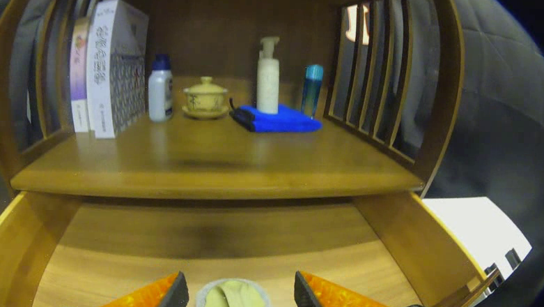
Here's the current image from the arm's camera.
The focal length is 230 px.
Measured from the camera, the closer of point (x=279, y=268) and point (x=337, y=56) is point (x=279, y=268).
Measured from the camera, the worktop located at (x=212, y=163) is 23 centimetres away.
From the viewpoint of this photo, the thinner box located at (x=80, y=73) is 24 centimetres away.
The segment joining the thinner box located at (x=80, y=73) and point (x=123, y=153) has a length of 19 centimetres.
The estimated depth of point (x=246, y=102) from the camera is 51 centimetres.
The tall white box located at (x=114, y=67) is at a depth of 24 centimetres.
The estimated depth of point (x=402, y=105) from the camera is 32 centimetres.
